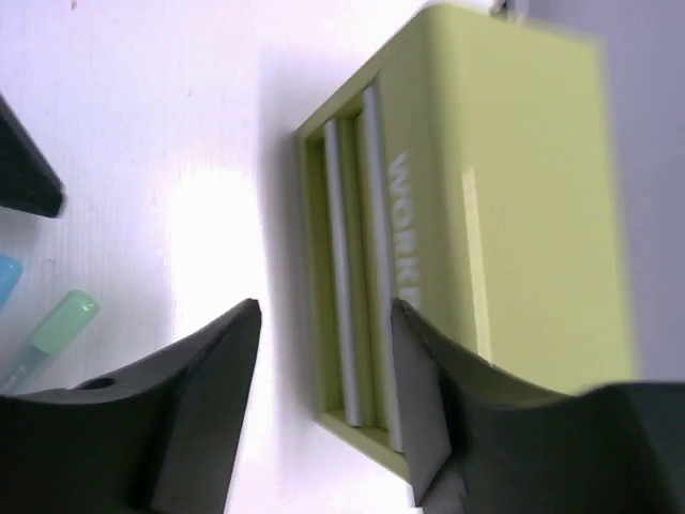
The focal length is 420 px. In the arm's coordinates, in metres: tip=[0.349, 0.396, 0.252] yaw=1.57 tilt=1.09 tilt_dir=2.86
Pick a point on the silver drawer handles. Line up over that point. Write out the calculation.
Silver drawer handles: pixel (343, 269)
Where the gripper would land: (205, 314)
Error right in the picture ≈ 0.089 m
Error up in the picture ≈ 0.035 m
Picture right, in the arm's axes = (cos(yaw), sin(yaw)) = (cos(1.57), sin(1.57)) = (0.001, 1.000)
Picture up, in the arm's axes = (-sin(yaw), cos(yaw)) = (-1.000, 0.001)
Move = error right * picture right + error up * picture up = 0.089 * (0.001, 1.000) + 0.035 * (-1.000, 0.001) = (-0.035, 0.089) m
Target = tip + move = (0.349, 0.396) + (-0.035, 0.089) = (0.314, 0.485) m
Distance to move = sqrt((-0.035)^2 + 0.089^2) = 0.096 m
Already lined up (within 0.02 m)? 0.096 >= 0.02, so no
